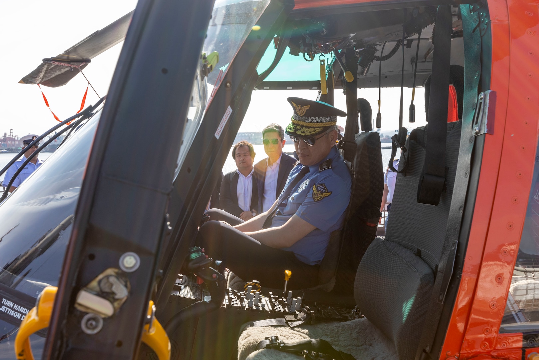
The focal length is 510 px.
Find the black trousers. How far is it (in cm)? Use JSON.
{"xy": [252, 255], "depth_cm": 204.3}
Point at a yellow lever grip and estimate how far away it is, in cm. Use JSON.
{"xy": [323, 77], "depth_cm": 212.5}
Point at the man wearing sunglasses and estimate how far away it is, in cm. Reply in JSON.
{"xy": [291, 209], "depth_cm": 232.9}
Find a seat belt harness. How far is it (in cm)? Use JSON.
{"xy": [437, 114], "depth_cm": 156.5}
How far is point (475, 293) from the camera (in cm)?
143.1
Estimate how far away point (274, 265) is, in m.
2.083
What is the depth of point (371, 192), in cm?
222.8
